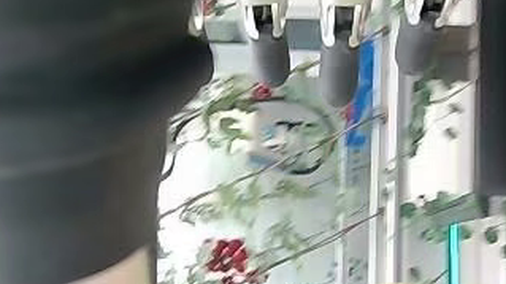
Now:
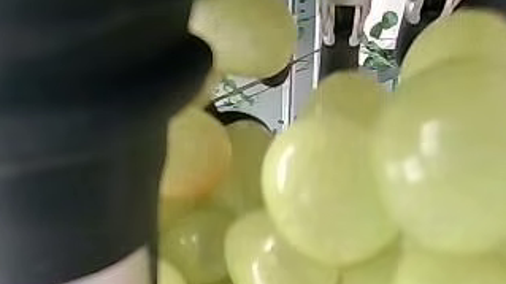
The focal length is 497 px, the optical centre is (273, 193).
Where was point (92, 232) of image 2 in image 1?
on the gripper
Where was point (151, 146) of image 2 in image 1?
on the gripper
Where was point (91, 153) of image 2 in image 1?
on the gripper
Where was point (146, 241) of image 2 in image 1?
on the gripper
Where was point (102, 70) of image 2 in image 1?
on the gripper
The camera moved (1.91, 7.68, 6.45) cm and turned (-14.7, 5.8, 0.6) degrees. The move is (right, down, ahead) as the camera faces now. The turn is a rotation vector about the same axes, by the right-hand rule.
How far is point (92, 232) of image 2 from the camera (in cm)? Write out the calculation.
In image 1: it moves with the camera, so can't triangulate
Estimated depth ~ 6.6 cm
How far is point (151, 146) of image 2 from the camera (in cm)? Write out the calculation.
In image 1: it moves with the camera, so can't triangulate
Estimated depth ~ 6.6 cm
